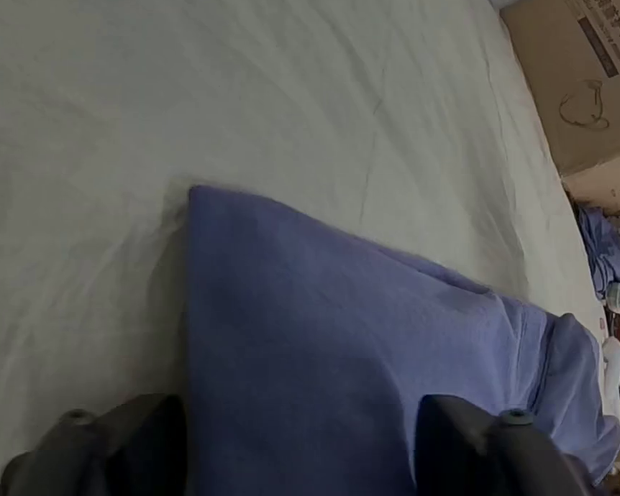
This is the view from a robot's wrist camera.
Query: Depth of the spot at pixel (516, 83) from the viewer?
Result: 0.686 metres
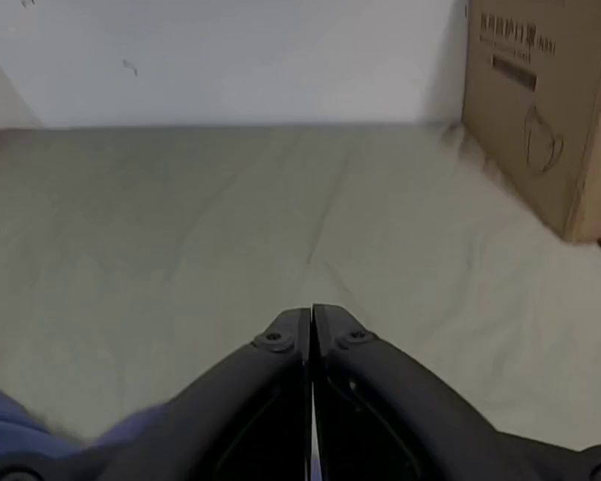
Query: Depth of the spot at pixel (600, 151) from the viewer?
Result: 0.498 metres
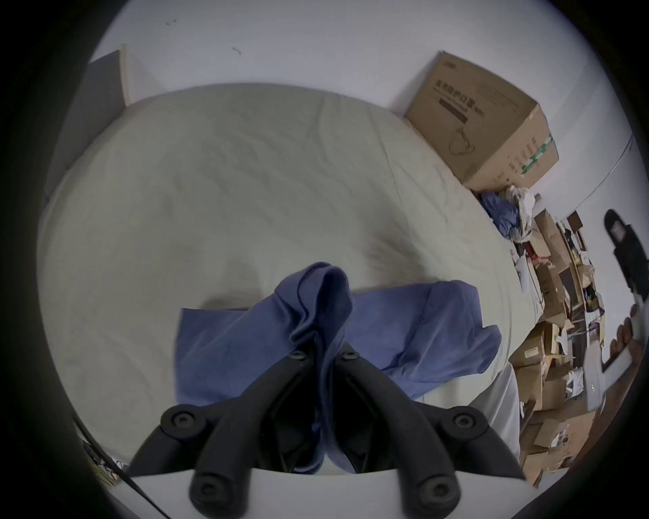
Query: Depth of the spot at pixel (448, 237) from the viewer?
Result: 0.377 metres
